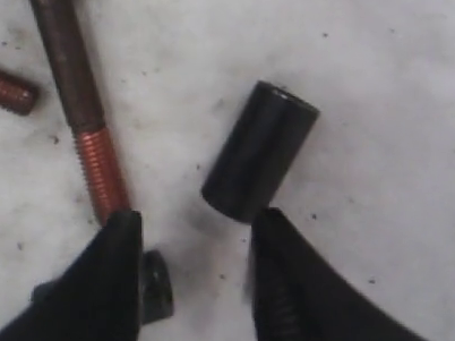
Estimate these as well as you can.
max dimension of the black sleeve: 34 mm.
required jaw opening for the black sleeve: 17 mm.
